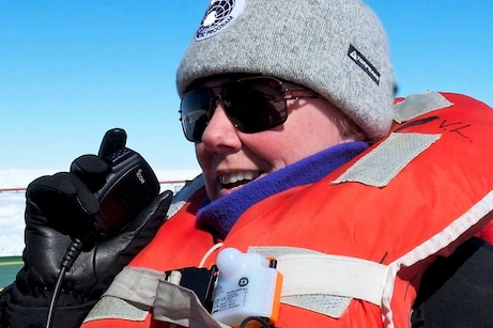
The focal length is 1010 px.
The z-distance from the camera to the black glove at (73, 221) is 105.1 cm.
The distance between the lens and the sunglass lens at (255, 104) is 96.9 cm.
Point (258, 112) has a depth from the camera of 96.5 cm.
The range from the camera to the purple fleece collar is 95.2 cm.
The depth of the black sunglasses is 97.5 cm.
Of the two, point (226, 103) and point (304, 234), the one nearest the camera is point (304, 234).
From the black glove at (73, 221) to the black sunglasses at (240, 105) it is 22.1 cm.
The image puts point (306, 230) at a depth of 84.5 cm.
